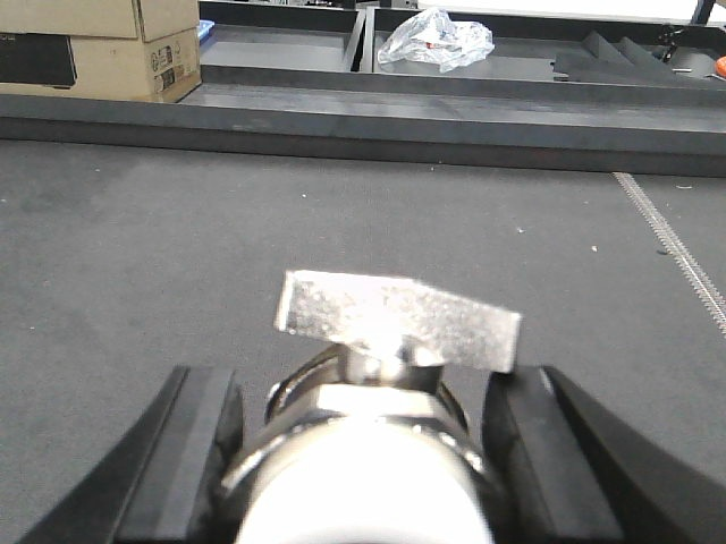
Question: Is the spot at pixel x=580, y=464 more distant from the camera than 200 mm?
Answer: No

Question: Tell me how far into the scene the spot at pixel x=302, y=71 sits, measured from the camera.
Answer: 1086 mm

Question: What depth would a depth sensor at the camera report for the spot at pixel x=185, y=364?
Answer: 561 mm

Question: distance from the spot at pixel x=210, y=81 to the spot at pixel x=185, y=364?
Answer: 710 mm

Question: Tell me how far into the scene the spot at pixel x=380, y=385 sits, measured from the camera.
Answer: 96 mm

